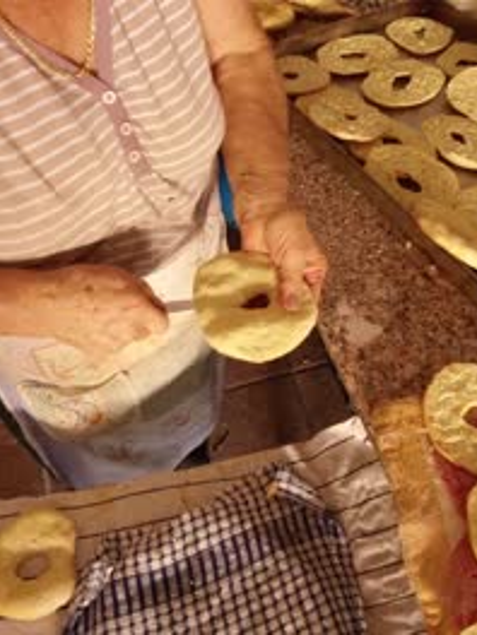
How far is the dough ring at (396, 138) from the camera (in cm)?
160.5
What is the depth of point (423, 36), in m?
1.810
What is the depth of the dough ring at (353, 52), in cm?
177.1
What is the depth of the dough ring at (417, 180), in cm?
151.3
